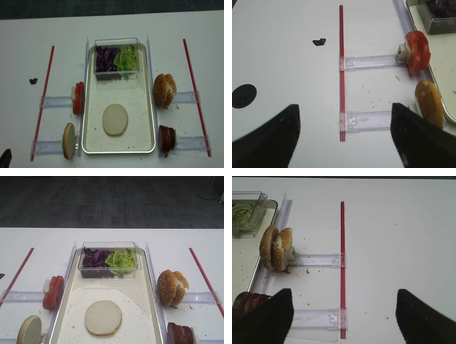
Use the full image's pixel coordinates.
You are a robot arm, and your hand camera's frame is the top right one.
Input: For the next grasp on the purple scrap at (x=319, y=42), shift left or shift right?
Output: left
Input: Along the viewing direction, how far away is the purple scrap at (x=319, y=42)? Measure in cm. Leave out the unit.
Output: 45.4
